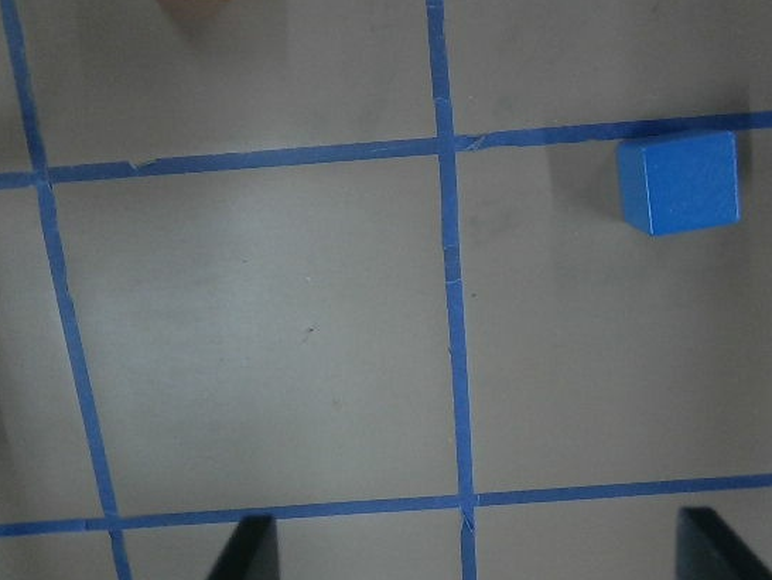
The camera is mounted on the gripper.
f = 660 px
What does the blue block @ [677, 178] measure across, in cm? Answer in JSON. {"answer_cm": 6}
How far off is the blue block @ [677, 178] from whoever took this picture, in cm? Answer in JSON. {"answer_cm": 34}
